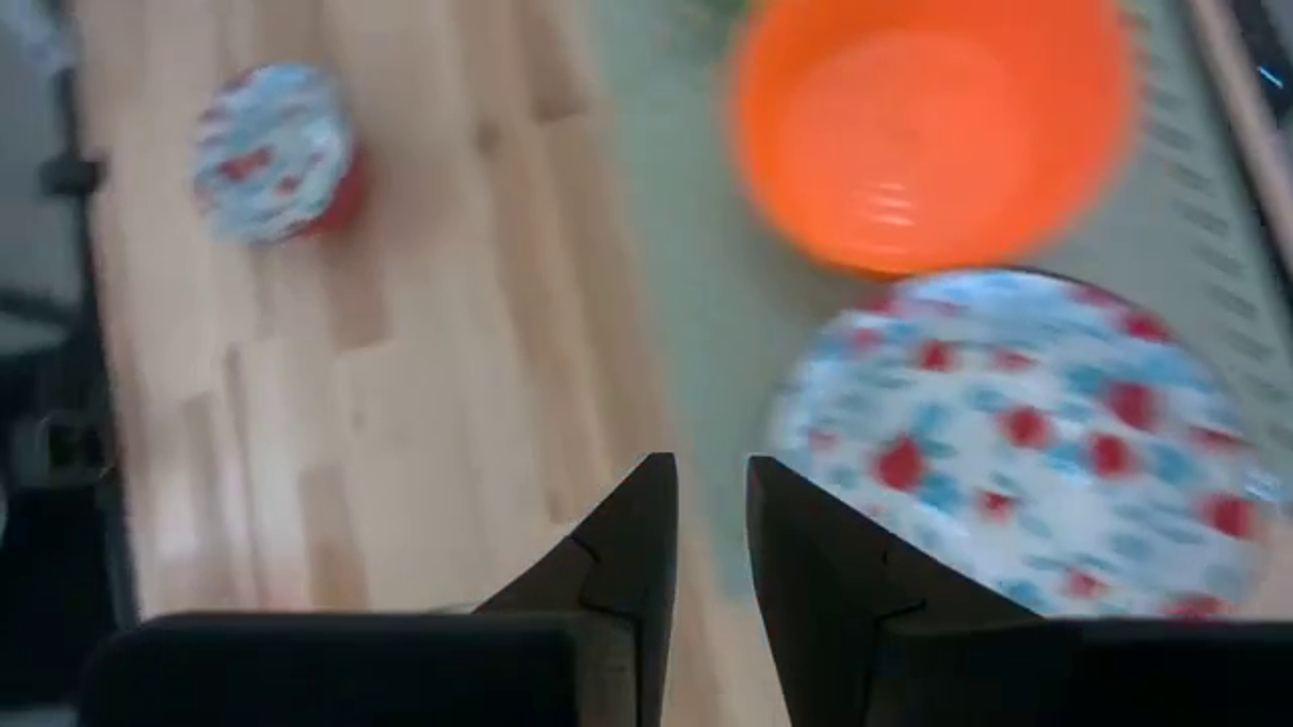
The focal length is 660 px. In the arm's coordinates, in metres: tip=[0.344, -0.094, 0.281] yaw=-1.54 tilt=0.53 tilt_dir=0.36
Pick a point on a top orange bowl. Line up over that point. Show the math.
Top orange bowl: at (936, 114)
Where the gripper would land: (755, 463)
Error right in the picture: about 0.071 m
Error up in the picture: about 0.123 m
Picture right, in the arm's axes = (cos(yaw), sin(yaw)) = (cos(-1.54), sin(-1.54)) = (0.031, -1.000)
Picture up, in the arm's axes = (-sin(yaw), cos(yaw)) = (1.000, 0.031)
Move = error right * picture right + error up * picture up = 0.071 * (0.031, -1.000) + 0.123 * (1.000, 0.031) = (0.125, -0.067) m
New position = tip + move = (0.344, -0.094) + (0.125, -0.067) = (0.469, -0.161) m
Length of the move = sqrt(0.125^2 + (-0.067)^2) = 0.142 m
Lined up before moving (within 0.02 m)? 0.142 >= 0.02, so no
